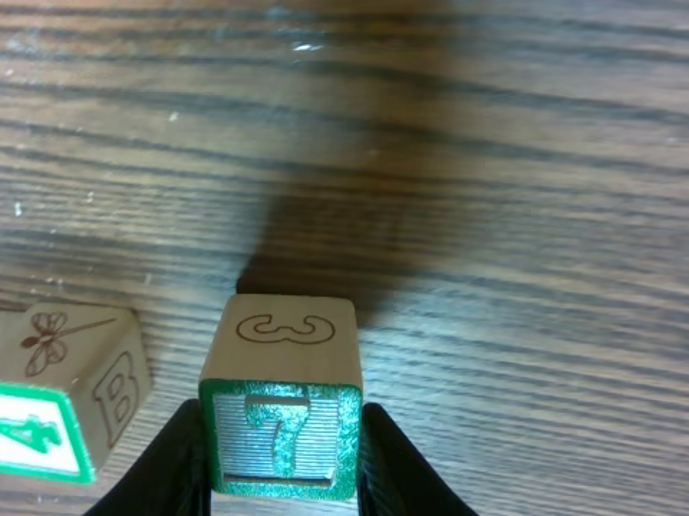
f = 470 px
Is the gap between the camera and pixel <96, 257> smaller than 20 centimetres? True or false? True
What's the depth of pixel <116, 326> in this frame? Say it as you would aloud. Eleven centimetres
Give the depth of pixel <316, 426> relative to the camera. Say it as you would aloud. Nine centimetres
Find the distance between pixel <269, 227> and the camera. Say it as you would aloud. Ten centimetres
